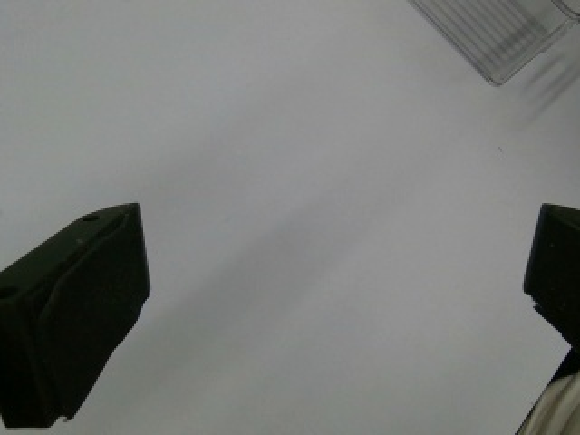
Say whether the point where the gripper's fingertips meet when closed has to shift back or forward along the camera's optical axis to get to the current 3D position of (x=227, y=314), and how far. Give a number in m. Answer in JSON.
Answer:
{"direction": "forward", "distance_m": 0.097}

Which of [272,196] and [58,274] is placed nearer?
[58,274]

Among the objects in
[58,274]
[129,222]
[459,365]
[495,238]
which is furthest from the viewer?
[495,238]

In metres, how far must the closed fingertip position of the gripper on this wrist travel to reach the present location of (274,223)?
0.12

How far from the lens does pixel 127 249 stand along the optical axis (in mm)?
84

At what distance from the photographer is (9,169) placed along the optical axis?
210mm

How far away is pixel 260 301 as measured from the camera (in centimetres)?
21.3

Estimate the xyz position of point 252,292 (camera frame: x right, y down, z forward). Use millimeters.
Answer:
(-20, 41, 214)

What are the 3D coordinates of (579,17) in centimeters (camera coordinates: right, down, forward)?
(17.7, -12.3, 23.0)

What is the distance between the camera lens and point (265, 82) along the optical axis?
257mm

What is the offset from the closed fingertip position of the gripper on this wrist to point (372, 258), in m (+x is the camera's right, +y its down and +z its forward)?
(0.033, 0.022, 0.122)

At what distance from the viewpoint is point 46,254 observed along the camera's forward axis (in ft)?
0.23

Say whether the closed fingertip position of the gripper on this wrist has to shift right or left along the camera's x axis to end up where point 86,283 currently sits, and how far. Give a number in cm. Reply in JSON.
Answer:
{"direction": "left", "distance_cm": 5.1}

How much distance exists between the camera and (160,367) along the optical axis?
0.19 m

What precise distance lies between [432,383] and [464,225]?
10.2cm

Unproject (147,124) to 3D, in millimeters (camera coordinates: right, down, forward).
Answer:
(-82, -54, 232)

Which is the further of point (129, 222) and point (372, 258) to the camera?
point (372, 258)

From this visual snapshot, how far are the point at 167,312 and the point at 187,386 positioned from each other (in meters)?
0.04

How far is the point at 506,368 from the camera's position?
22.8 cm

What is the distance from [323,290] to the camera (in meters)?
0.22

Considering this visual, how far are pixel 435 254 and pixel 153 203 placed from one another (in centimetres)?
17.0

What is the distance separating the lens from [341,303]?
22.1cm

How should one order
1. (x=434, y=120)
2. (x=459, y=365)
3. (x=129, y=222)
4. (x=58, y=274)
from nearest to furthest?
(x=58, y=274), (x=129, y=222), (x=459, y=365), (x=434, y=120)

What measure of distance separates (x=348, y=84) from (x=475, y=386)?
0.21 metres

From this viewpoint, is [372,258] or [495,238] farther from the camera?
[495,238]

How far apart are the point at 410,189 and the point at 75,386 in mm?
224

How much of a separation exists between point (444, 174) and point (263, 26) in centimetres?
16.1
